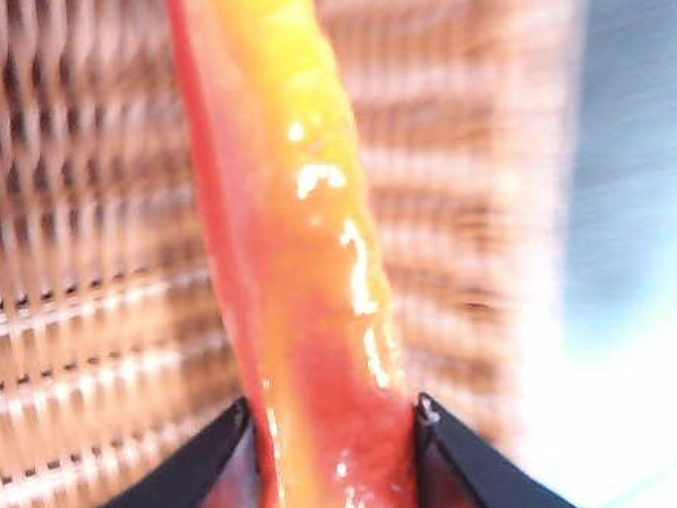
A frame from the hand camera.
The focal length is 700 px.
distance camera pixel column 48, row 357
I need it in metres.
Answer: Approx. 0.177 metres
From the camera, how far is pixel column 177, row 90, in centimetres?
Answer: Approx. 17.8 centimetres
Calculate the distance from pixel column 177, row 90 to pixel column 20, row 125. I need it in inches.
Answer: Approx. 1.5 inches
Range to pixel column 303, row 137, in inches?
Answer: Approx. 4.8 inches
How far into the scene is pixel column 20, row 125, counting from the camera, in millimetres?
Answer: Approx. 161 millimetres
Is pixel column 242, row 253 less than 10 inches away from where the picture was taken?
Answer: Yes
